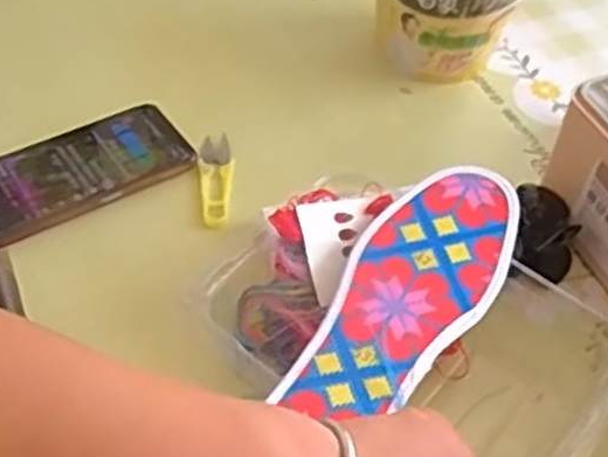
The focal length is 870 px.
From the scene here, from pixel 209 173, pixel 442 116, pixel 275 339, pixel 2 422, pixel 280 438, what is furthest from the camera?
pixel 442 116

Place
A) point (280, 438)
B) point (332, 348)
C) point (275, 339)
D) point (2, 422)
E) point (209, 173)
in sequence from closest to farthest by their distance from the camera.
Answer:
point (2, 422)
point (280, 438)
point (332, 348)
point (275, 339)
point (209, 173)

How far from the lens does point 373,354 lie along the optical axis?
47.7cm

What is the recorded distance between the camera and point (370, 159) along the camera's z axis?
0.673m

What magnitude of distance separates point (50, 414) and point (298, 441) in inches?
3.02

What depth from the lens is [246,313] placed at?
1.793 ft

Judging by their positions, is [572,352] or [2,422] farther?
[572,352]

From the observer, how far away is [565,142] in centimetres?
60.0

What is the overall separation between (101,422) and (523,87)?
0.578 meters

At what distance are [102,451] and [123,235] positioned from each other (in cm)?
36.6

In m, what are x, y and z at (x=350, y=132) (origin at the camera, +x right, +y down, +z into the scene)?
(0.037, -0.076, 0.694)

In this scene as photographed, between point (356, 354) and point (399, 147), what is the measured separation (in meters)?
0.250

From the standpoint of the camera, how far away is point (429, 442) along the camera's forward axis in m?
0.306

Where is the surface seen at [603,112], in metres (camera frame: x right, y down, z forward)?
(0.198, -0.076, 0.579)

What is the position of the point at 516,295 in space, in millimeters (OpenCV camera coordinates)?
(140, 44, 580)

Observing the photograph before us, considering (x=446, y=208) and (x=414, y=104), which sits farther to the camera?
(x=414, y=104)

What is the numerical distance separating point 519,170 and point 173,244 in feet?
0.886

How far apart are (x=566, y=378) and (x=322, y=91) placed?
1.026ft

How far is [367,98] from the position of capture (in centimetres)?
72.2

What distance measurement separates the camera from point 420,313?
0.500 meters

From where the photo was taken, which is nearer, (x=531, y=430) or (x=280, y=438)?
(x=280, y=438)

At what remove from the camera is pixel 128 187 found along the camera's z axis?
61.6 cm

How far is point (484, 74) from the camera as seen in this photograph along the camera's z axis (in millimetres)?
753
